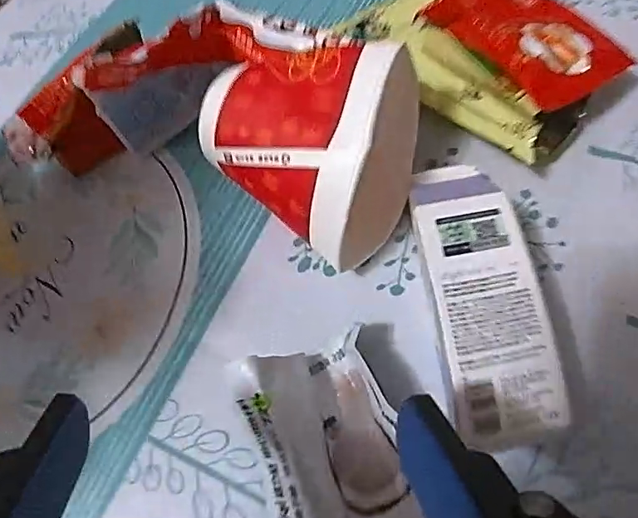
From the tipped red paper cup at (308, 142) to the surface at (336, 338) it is 7.5 cm.
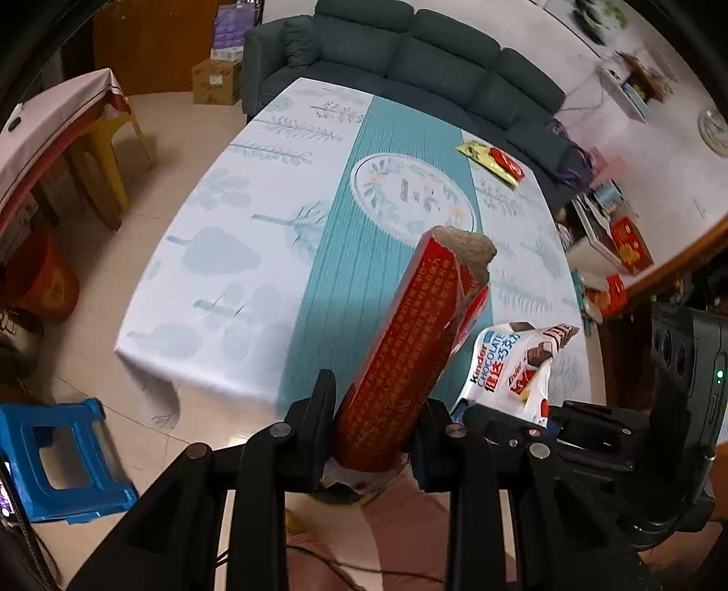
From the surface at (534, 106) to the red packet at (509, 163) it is 155.2 cm.
